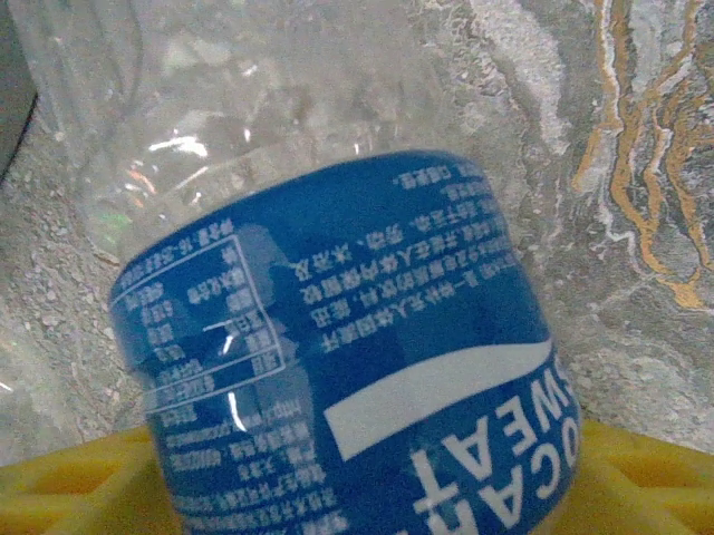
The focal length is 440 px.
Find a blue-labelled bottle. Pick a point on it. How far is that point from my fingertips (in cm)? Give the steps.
Where the fingertips would meet: at (363, 432), depth: about 9.3 cm
Blue-labelled bottle: at (333, 334), depth: about 5.5 cm
Ahead = object depth - fingertip depth = 5.5 - 9.3 = -3.8 cm
Right of the fingertips: about -0.4 cm
Down from the fingertips: about -2.7 cm
Total distance = sqrt(ahead^2 + right^2 + down^2) = sqrt((-3.8)^2 + (-0.4)^2 + (-2.7)^2) = 4.7 cm
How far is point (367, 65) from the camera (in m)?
0.11
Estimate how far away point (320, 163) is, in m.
0.11
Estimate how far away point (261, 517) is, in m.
0.05
